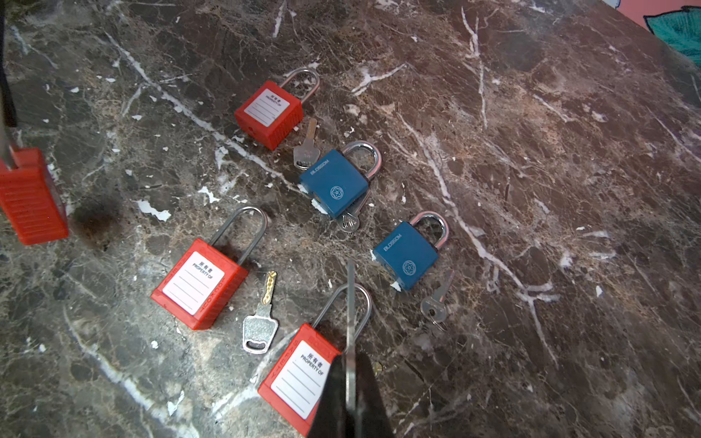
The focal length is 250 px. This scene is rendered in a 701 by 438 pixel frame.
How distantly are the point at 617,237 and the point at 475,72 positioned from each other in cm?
19.8

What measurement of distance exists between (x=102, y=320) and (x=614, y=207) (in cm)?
42.5

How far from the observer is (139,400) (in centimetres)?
15.9

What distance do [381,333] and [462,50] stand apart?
29.7cm

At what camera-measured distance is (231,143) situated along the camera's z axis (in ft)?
0.736

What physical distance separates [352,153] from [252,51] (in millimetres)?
157

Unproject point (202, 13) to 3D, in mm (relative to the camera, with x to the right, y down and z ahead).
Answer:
(-163, -222, 277)

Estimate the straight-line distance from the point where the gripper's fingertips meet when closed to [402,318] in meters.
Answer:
0.099

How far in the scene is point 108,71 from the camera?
243 millimetres

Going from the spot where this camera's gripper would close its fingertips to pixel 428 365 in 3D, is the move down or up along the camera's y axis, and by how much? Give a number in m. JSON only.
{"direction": "down", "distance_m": 0.042}

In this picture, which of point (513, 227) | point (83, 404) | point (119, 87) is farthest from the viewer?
point (119, 87)

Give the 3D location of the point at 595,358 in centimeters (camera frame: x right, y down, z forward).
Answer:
(18.3, 9.2, 18.2)

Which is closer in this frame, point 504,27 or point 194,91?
point 194,91

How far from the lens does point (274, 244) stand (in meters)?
0.197

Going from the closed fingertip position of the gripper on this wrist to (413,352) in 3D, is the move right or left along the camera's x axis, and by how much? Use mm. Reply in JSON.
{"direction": "right", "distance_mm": 48}

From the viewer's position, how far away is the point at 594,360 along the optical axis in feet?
0.595

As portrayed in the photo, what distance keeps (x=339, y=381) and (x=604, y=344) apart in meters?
0.229

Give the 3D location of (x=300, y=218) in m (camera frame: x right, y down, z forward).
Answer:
(-0.039, -0.005, 0.205)

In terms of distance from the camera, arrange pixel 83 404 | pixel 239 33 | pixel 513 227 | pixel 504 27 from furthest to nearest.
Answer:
pixel 504 27
pixel 239 33
pixel 513 227
pixel 83 404

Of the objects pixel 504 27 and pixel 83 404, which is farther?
pixel 504 27

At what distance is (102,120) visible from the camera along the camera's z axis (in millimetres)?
225

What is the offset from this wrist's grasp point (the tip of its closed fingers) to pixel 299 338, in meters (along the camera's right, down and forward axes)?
(-0.029, 0.017, 0.063)

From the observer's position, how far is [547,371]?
177mm

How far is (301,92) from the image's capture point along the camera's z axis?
0.248 m

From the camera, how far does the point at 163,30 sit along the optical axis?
0.265 meters

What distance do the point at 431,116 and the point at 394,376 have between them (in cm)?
21.9

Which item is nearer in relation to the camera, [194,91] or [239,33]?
[194,91]
